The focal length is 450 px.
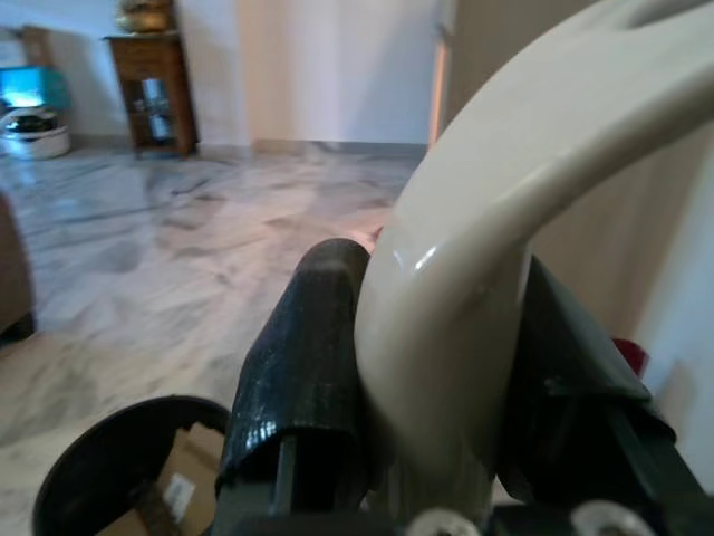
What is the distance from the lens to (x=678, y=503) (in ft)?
0.213

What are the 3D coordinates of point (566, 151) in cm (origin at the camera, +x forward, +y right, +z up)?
(6.4, 2.9, 1.6)

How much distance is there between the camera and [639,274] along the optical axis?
899mm

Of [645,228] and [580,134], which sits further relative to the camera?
[645,228]

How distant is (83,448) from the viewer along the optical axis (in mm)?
662

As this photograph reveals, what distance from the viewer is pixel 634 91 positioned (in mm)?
61

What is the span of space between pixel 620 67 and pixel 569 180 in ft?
0.057

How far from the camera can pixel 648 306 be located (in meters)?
0.922

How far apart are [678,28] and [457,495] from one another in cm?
7.1

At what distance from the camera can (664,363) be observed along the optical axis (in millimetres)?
879

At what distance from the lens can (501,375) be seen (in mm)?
62

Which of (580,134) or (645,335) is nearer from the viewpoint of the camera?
(580,134)

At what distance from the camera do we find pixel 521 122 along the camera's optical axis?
73 millimetres

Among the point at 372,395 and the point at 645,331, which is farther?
the point at 645,331

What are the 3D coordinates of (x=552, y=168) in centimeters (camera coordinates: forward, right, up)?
(6.5, 2.8, 1.4)

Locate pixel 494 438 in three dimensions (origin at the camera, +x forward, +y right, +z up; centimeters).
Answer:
(6.5, 1.9, -2.5)

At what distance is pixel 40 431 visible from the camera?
3.320ft

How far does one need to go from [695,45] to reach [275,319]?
0.227 ft

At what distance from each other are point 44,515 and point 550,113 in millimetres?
748

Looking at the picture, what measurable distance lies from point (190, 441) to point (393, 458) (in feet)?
2.598
